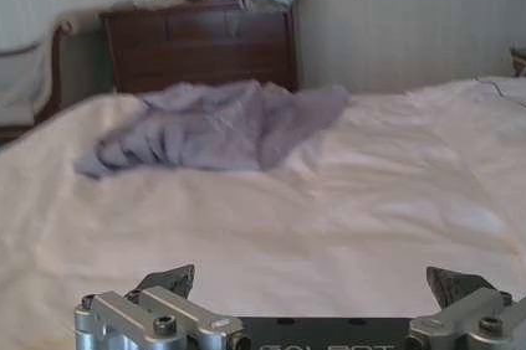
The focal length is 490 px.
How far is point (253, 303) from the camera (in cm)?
52.4
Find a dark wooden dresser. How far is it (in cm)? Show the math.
Pixel: (213, 42)
Edges: (110, 47), (294, 44)
Size in pixels = sqrt((294 - 110)**2 + (47 - 44)**2) = 184 px
Real size ~ 112.7 cm
Distance from the camera = focal length * real size / size in pixels = 490 * 112.7 / 184 = 300.1 cm
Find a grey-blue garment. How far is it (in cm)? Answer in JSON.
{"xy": [244, 125], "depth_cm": 101.6}
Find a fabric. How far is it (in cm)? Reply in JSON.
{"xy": [448, 178], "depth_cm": 78.1}
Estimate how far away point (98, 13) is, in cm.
291.7
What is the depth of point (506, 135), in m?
0.837
